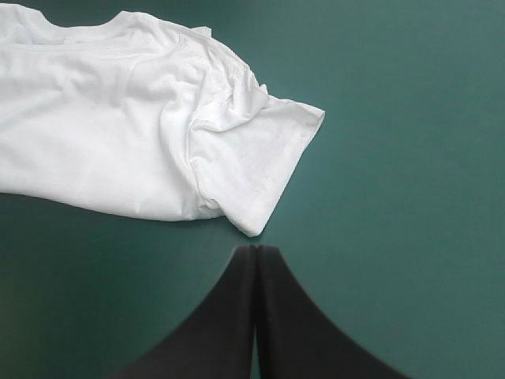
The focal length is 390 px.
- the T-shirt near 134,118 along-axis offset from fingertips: 367 millimeters
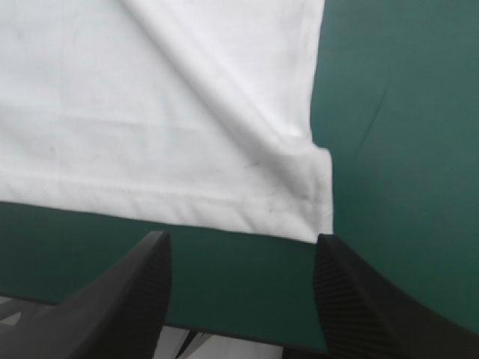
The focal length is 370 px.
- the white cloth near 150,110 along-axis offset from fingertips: 102 millimeters
